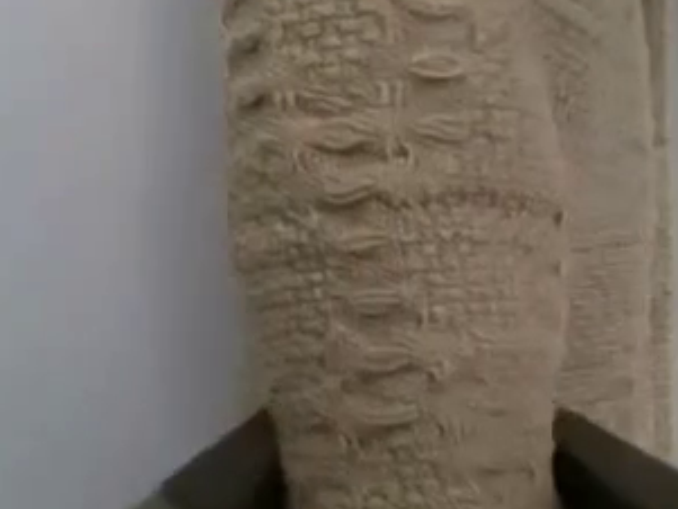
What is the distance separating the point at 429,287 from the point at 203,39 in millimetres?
83

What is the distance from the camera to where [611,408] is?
11.8 cm

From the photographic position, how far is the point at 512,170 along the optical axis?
0.09 metres

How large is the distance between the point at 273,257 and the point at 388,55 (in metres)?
0.03

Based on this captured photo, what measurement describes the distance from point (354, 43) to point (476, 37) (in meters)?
0.01

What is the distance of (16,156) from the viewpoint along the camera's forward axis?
5.30 inches

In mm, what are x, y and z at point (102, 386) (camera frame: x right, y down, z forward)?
(-42, 23, 126)

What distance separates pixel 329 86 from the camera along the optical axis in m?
0.09

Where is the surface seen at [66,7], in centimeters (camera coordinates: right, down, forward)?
(-5.2, -4.7, 14.3)

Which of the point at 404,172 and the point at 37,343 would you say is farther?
the point at 37,343

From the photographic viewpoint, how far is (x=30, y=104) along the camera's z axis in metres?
0.14

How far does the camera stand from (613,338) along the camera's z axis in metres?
0.12

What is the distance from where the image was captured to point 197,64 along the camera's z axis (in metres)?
0.14

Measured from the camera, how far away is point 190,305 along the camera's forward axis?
131 millimetres

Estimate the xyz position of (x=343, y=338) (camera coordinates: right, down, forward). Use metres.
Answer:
(0.000, 0.010, 0.084)

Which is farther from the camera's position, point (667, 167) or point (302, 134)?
point (667, 167)

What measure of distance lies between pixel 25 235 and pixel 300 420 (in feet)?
0.24

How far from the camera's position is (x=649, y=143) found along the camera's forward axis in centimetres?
13.0

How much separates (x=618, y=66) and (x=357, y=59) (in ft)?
0.18

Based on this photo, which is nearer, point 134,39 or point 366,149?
point 366,149

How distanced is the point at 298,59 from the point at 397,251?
2.7 cm
